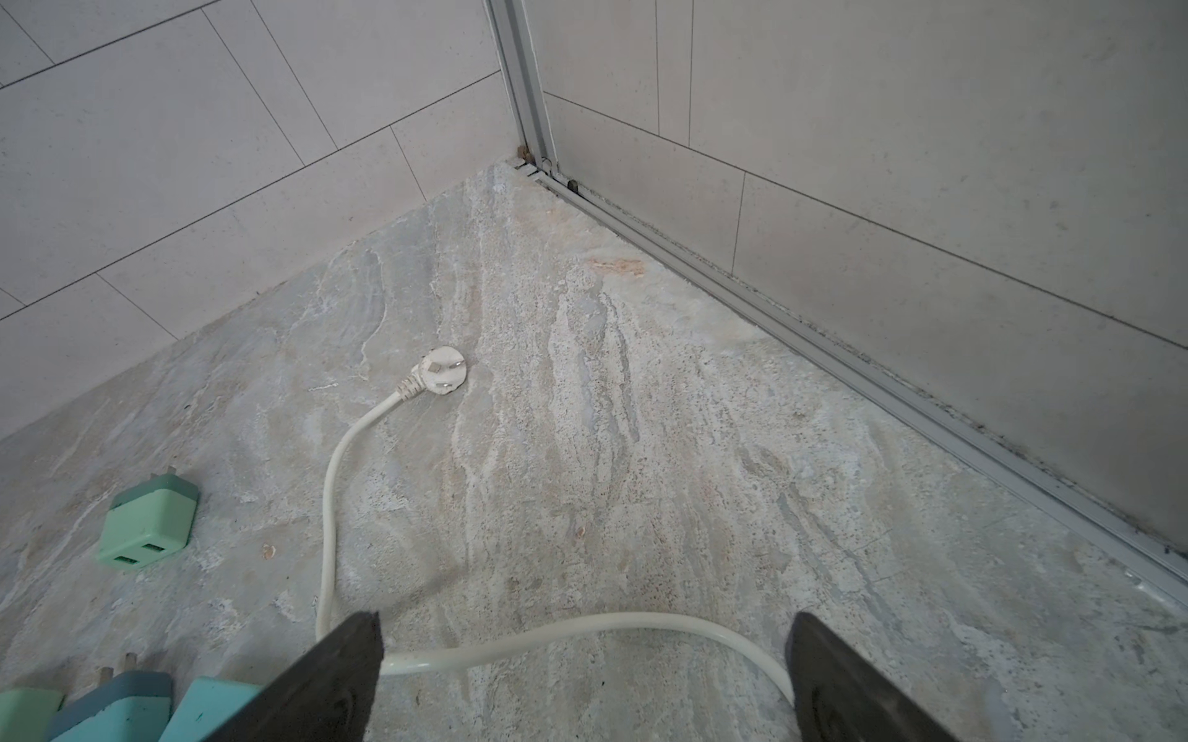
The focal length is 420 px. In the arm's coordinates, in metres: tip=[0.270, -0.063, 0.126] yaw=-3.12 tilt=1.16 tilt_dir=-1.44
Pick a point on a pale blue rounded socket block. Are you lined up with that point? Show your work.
Pale blue rounded socket block: pixel (212, 702)
Spot straight below the gripper: (629, 696)
Error right in the image: about -0.193 m
Error up in the image: about 0.000 m
Image right, in the arm's axes = (cos(yaw), sin(yaw)) = (cos(-3.12), sin(-3.12)) = (-1.000, -0.022)
Image up, in the arm's axes = (-sin(yaw), cos(yaw)) = (0.022, -1.000)
Move = error right * image right + error up * image up = -0.193 * (-1.000, -0.022) + 0.000 * (0.022, -1.000) = (0.193, 0.004) m
Goal = tip + move = (0.270, -0.063) + (0.193, 0.004) = (0.463, -0.059) m
Distance to move = sqrt(0.193^2 + 0.004^2) = 0.193 m
Lined up (within 0.02 m)? 0.193 >= 0.02, so no
